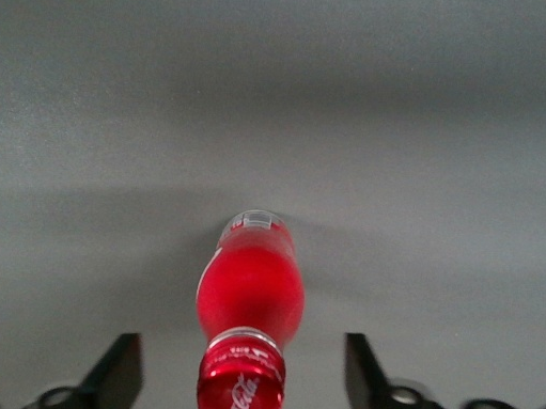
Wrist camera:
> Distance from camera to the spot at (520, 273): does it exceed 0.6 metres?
No.
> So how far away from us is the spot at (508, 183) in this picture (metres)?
0.302
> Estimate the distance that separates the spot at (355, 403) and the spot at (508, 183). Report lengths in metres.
0.242
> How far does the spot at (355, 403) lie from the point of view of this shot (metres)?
0.124
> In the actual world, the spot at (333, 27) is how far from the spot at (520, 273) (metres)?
0.229
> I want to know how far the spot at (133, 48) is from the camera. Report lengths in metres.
0.278
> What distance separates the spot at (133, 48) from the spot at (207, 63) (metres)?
0.052
